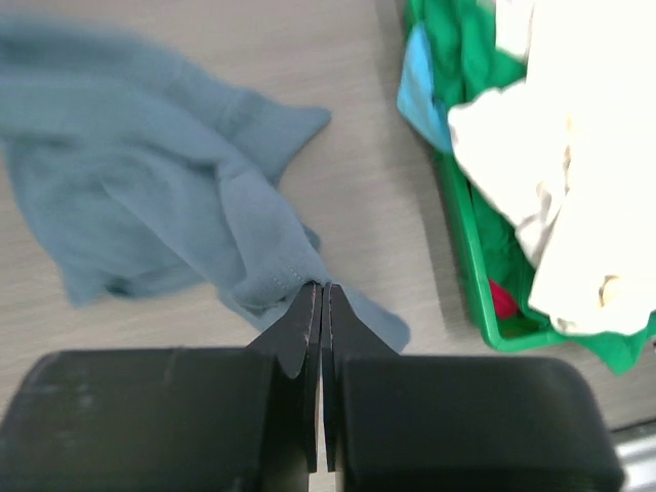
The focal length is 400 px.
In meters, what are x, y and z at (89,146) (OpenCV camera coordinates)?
(-0.216, -0.090, 0.358)

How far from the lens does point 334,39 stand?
0.42 m

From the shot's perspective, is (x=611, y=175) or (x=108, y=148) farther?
(x=108, y=148)

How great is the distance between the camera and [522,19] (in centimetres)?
28.9

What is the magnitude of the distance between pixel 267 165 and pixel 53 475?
37.2 centimetres

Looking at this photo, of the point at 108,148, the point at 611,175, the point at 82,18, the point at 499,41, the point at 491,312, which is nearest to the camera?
the point at 611,175

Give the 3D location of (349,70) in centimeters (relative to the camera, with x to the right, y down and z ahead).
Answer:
(2.0, -18.1, 41.4)

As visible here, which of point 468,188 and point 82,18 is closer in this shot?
point 468,188

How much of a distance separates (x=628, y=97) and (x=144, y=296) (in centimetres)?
41.3

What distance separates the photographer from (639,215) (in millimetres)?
272

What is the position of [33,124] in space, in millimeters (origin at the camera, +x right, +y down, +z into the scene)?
(-262, -107, 351)

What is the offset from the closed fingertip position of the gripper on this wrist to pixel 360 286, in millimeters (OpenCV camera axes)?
(32, 21, 238)

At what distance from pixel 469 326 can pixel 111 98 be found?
15.53 inches

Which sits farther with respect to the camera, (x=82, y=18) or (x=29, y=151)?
(x=82, y=18)

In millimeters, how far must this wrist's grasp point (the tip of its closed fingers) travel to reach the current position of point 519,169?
198

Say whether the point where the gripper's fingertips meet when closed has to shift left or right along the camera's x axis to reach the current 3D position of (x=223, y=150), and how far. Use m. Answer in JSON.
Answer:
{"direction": "left", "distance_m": 0.091}

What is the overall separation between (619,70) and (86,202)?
430 mm

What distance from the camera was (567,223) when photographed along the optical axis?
27.3 centimetres

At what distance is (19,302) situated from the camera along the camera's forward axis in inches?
14.45

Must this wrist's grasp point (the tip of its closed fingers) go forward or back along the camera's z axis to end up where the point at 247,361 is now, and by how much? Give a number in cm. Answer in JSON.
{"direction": "back", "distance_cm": 11.3}

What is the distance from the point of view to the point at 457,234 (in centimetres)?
38.0

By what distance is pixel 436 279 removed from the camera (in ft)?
1.29

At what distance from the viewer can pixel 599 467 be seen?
30 mm

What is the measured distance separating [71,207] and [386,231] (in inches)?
11.47

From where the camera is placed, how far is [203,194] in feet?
1.15

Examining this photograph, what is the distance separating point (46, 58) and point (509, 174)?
1.372 feet

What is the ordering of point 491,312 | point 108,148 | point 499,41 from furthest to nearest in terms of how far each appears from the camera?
point 108,148
point 491,312
point 499,41
